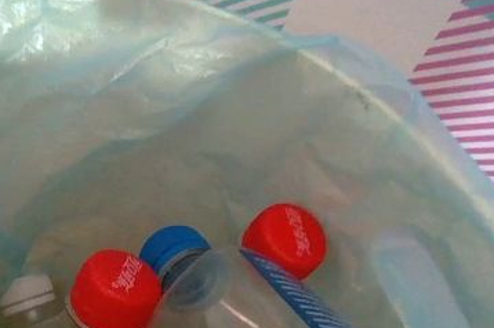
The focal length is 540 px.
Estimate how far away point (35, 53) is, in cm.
18.7
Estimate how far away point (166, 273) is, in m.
0.204
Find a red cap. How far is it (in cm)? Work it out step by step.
Pixel: (284, 233)
Opposite edges: (256, 217), (323, 256)
Span in pixels = sqrt((323 - 256)**2 + (256 - 217)**2) = 78 px
Physical span ~ 2.9 cm
Depth = focal length * physical span / span in pixels = 540 * 2.9 / 78 = 20.1 cm
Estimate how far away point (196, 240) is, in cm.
21.5
